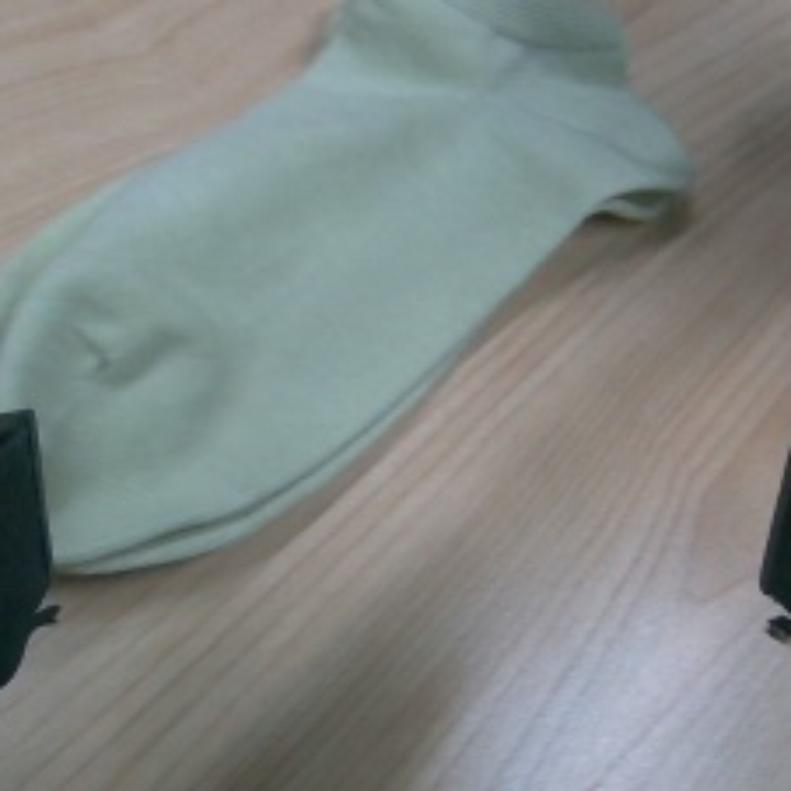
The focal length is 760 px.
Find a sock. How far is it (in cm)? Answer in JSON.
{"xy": [239, 306], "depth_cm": 15.9}
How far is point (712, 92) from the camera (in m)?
0.226
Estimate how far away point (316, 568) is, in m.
0.141
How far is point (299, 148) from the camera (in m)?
0.171
